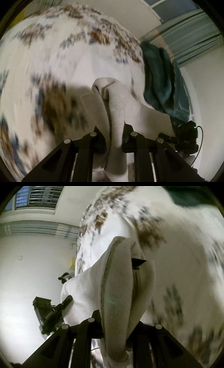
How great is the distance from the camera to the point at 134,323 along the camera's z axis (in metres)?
0.072

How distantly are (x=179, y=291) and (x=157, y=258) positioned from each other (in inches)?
3.59

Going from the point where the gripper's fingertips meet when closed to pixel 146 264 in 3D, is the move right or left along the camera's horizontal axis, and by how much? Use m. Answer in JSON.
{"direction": "right", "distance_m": 0.036}

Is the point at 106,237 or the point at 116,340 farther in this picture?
the point at 106,237

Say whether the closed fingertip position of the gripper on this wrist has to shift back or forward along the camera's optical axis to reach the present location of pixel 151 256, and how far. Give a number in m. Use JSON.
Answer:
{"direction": "forward", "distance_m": 0.059}

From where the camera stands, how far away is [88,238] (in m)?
0.486

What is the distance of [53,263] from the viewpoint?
60.22 inches

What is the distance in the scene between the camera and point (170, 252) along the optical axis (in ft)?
0.487

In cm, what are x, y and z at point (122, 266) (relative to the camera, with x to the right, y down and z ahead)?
(0.9, -1.1, 6.8)

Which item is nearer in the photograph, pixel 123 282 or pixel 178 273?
pixel 123 282

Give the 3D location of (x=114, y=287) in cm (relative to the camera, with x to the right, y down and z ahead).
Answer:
(0.2, 0.6, 6.8)

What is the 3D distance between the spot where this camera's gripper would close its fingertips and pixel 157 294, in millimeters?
114

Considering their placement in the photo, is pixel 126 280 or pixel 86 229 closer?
pixel 126 280

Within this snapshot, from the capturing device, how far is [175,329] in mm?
126

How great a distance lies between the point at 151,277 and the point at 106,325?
62mm

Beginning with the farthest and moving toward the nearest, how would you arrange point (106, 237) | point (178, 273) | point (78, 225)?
1. point (78, 225)
2. point (106, 237)
3. point (178, 273)

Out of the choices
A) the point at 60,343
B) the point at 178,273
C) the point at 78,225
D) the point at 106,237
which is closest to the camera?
the point at 60,343

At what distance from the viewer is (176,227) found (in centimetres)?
12.8

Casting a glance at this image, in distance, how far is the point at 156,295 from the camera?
17.7 centimetres

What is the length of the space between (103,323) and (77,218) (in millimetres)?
1729

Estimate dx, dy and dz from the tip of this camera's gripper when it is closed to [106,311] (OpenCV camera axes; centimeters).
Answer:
(-0.5, -1.1, -6.3)

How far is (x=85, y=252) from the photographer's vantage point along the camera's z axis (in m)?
0.499

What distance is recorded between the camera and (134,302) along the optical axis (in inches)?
3.16

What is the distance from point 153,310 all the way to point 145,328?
131 mm

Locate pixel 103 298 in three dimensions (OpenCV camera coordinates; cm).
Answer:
(-0.7, 1.5, 7.0)

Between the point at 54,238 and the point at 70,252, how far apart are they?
0.534 meters

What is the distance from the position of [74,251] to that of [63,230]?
59.2 cm
